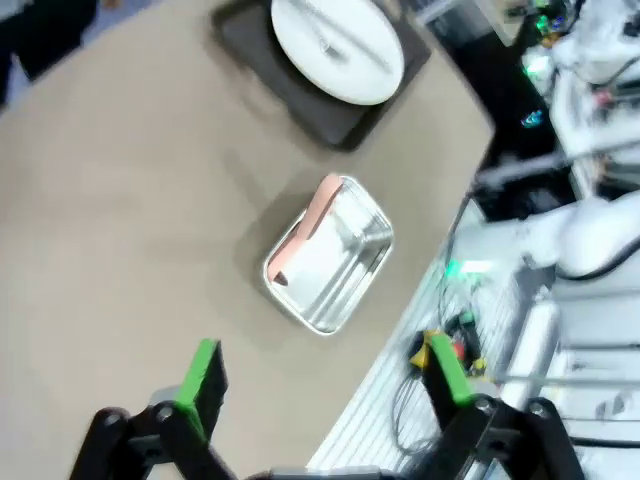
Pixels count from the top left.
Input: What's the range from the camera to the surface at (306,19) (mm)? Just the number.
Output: 501
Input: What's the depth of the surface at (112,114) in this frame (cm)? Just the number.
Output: 35.7
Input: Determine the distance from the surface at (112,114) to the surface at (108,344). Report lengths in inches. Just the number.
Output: 10.2
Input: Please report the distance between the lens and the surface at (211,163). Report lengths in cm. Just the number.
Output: 42.2
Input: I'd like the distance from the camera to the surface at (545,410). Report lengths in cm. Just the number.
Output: 8.8
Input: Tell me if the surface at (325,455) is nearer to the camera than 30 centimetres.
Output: no
